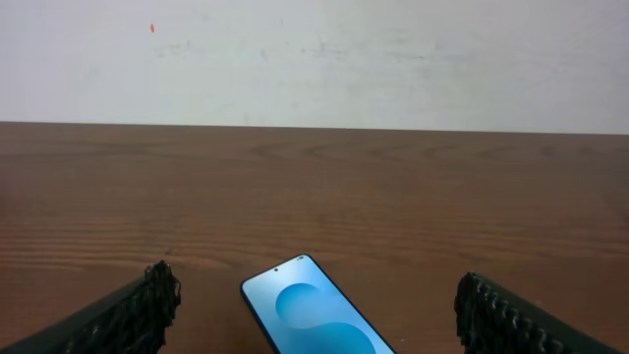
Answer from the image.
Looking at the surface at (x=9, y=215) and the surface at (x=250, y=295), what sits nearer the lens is the surface at (x=250, y=295).
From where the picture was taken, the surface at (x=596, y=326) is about 28.0 centimeters away.
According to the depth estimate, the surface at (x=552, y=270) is 33.5 centimeters from the camera.
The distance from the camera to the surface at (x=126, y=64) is 54.0 centimeters.
